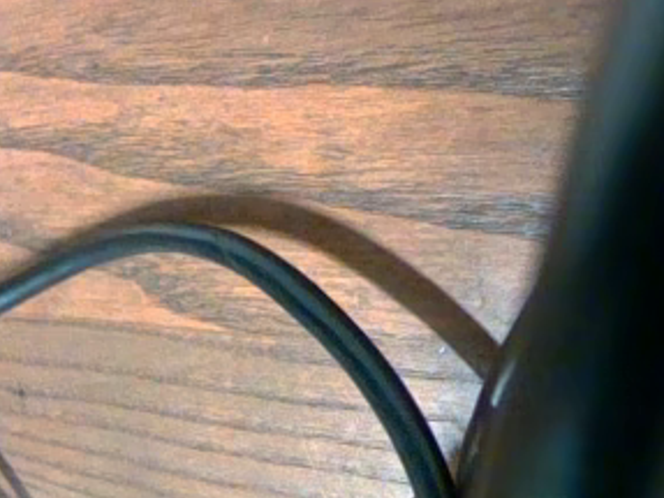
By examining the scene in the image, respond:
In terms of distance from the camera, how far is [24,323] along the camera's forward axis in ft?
0.483

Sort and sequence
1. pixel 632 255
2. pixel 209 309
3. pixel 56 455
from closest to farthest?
pixel 632 255
pixel 209 309
pixel 56 455

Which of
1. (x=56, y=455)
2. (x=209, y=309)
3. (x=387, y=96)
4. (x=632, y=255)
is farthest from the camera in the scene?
(x=56, y=455)

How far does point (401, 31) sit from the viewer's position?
8.4 centimetres

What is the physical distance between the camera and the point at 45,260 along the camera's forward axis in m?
0.137

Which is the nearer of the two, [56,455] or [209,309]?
[209,309]

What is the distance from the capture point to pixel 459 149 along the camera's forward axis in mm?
83

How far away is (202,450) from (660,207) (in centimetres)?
8.6

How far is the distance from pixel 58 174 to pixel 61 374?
38 millimetres

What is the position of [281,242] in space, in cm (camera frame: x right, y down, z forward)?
(-0.6, -0.1, 10.2)

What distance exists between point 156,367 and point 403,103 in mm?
65

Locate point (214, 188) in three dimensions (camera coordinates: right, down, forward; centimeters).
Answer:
(-1.6, -0.8, 10.8)

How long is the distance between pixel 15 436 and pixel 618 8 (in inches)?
5.59

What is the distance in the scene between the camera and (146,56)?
11.0 centimetres

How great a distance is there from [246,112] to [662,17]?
0.180 ft

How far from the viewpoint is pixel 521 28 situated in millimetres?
75

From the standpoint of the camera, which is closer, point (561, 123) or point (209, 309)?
point (561, 123)

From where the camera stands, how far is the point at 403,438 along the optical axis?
86 millimetres

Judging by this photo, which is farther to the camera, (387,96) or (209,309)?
(209,309)

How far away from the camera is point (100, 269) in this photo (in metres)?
0.129

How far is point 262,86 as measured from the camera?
9.8 cm

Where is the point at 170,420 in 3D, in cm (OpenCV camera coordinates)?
(-2.6, 2.8, 12.7)

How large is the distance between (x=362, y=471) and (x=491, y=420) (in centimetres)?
2.7
